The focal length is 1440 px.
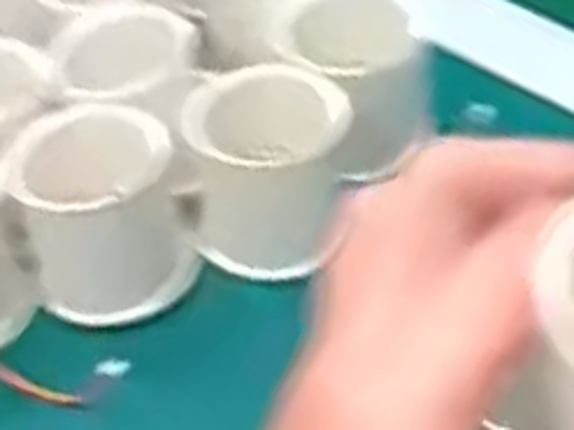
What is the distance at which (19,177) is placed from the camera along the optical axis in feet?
1.516

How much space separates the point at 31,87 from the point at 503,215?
28.6cm

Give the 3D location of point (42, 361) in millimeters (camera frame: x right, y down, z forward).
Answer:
(-79, 48, 464)

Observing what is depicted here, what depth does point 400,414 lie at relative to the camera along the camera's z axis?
226 mm

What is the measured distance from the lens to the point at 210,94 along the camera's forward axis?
475mm

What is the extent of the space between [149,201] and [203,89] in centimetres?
4.3

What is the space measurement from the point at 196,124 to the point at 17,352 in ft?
0.314

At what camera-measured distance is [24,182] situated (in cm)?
46.1

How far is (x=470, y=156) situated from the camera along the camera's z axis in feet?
0.846

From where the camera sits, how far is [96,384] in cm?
44.7

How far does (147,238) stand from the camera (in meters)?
0.484

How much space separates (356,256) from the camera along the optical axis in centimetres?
25.9

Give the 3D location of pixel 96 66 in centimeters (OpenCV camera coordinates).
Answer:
(-6.6, -5.2, 49.9)

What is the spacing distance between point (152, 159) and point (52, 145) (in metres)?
0.041

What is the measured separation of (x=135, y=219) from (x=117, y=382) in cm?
6.2

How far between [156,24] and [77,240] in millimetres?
82

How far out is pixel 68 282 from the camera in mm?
484

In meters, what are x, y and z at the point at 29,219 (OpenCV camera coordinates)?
(-0.086, 0.002, 0.477)
